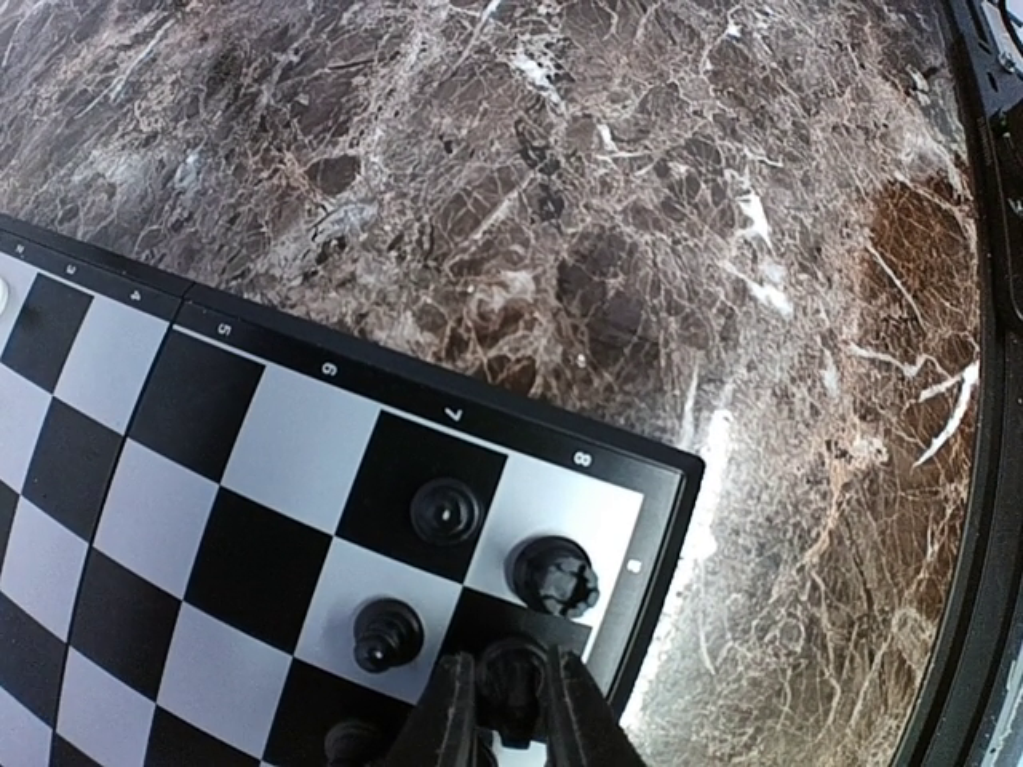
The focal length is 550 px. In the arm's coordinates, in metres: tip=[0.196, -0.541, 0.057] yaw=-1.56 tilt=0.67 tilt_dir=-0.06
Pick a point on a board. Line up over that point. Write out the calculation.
Board: at (214, 456)
Where the gripper would land: (504, 649)
Error right in the picture ≈ -0.071 m
Error up in the picture ≈ 0.044 m
Picture right, in the arm's axes = (cos(yaw), sin(yaw)) = (cos(-1.56), sin(-1.56)) = (0.011, -1.000)
Picture up, in the arm's axes = (-sin(yaw), cos(yaw)) = (1.000, 0.011)
Move = error right · picture right + error up · picture up = -0.071 · (0.011, -1.000) + 0.044 · (1.000, 0.011) = (0.043, 0.071) m
Goal = tip + move = (0.196, -0.541) + (0.043, 0.071) = (0.239, -0.470) m
Length of the move = √(0.043² + 0.071²) = 0.083 m
Already lined up (within 0.02 m)? 0.083 ≥ 0.02, so no
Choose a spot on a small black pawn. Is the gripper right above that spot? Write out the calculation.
Small black pawn: at (389, 627)
Where the gripper would land: (504, 649)
Error right in the picture ≈ -0.025 m
Error up in the picture ≈ 0.006 m
Picture right, in the arm's axes = (cos(yaw), sin(yaw)) = (cos(-1.56), sin(-1.56)) = (0.011, -1.000)
Picture up, in the arm's axes = (-sin(yaw), cos(yaw)) = (1.000, 0.011)
Move = error right · picture right + error up · picture up = -0.025 · (0.011, -1.000) + 0.006 · (1.000, 0.011) = (0.006, 0.025) m
Goal = tip + move = (0.196, -0.541) + (0.006, 0.025) = (0.202, -0.516) m
Length of the move = √(0.006² + 0.025²) = 0.026 m
Lined up (within 0.02 m)? 0.026 ≥ 0.02, so no
